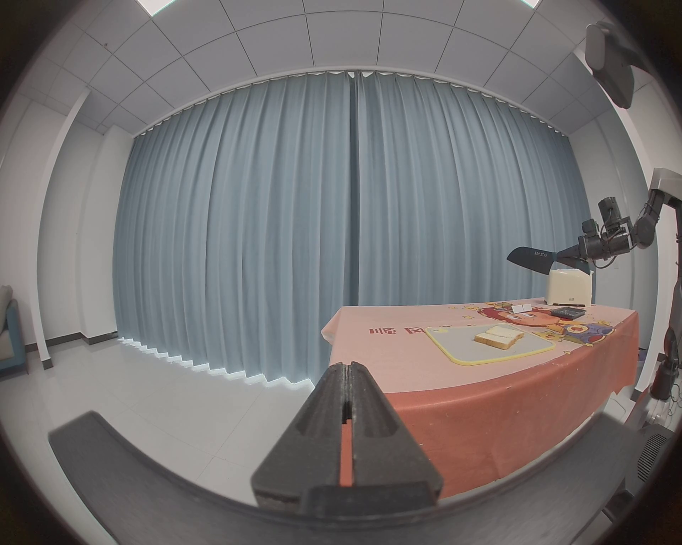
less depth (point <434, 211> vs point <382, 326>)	Point <382, 326>.
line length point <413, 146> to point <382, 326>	4.7 feet.
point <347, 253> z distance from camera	4.1 feet.
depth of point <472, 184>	4.0 feet.
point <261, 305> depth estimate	4.2 feet.
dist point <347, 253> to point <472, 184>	3.9 feet.
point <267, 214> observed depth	4.1 feet.
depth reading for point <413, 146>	4.0 feet.
